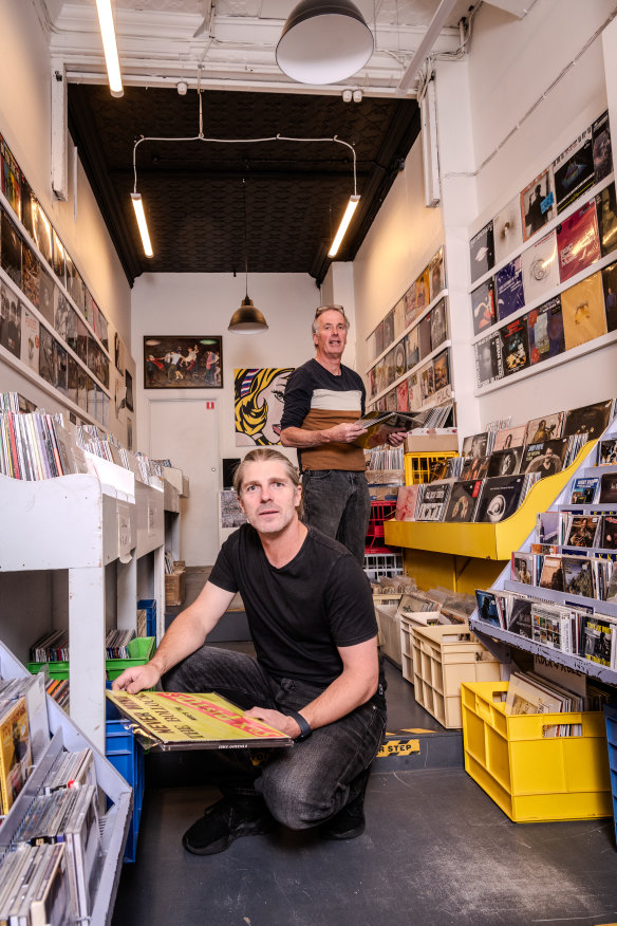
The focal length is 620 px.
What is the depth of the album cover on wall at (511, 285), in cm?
357.6
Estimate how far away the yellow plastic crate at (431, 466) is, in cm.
412.5
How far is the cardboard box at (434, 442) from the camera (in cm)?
404.7
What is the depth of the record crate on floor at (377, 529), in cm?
434.8
